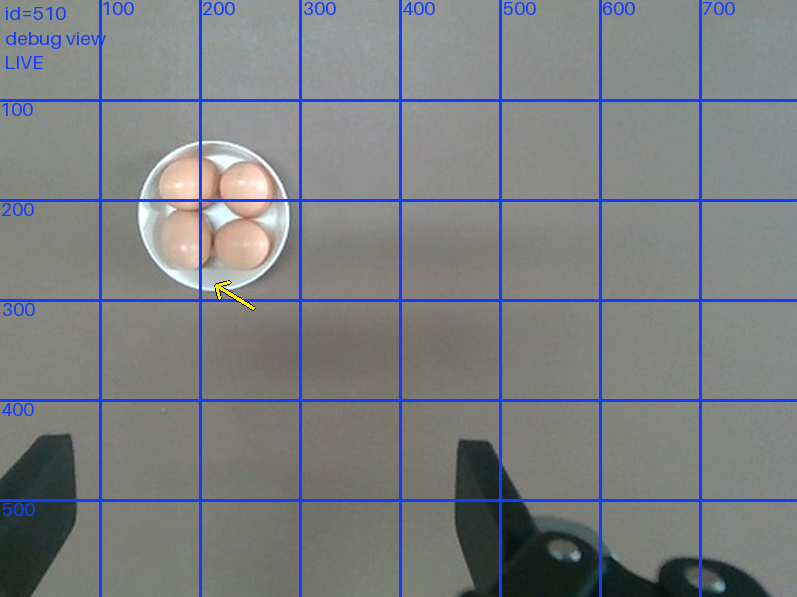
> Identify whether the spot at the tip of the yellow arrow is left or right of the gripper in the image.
left
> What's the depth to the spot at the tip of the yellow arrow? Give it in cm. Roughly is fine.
52
